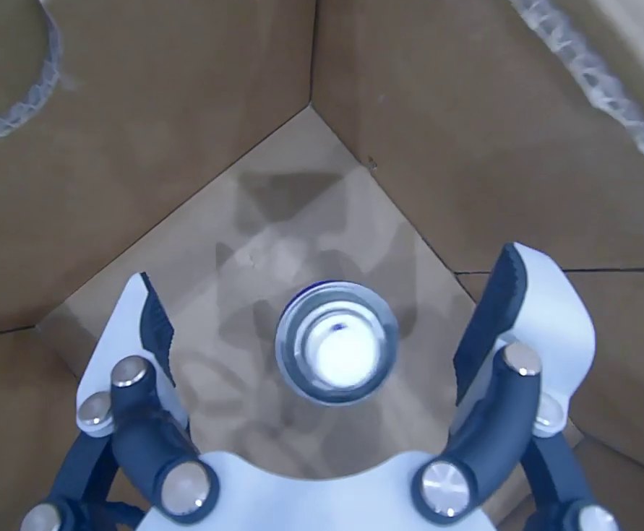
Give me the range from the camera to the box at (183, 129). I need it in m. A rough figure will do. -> About 0.15 meters
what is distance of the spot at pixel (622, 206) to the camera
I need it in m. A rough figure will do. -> About 0.09 meters
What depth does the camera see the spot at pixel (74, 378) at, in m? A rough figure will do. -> About 0.21 meters
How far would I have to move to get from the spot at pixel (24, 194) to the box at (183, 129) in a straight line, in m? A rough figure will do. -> About 0.06 meters
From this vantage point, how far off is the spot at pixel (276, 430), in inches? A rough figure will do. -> About 8 inches
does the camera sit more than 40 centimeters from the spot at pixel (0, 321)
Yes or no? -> No
